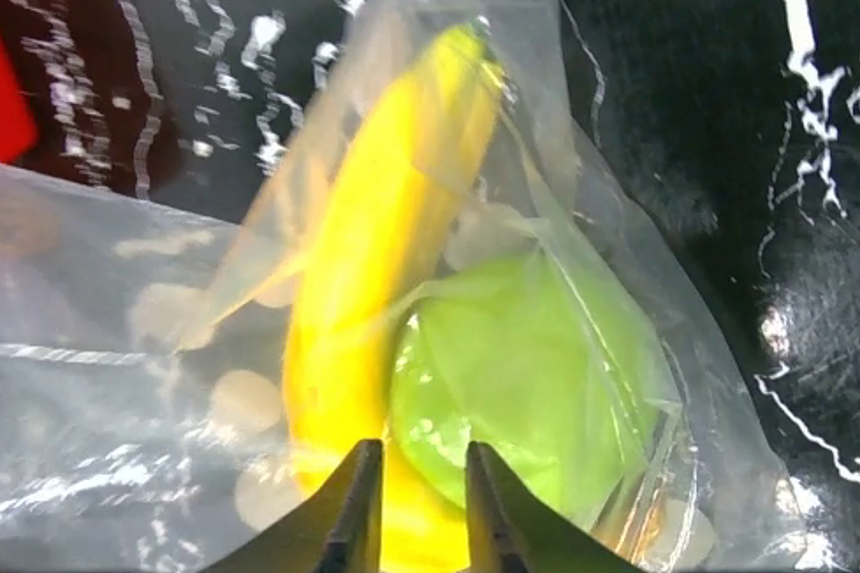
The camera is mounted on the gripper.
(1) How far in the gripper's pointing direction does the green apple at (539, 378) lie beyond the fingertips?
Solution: Roughly 4.3 cm
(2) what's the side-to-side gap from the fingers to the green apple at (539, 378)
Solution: 3.3 cm right
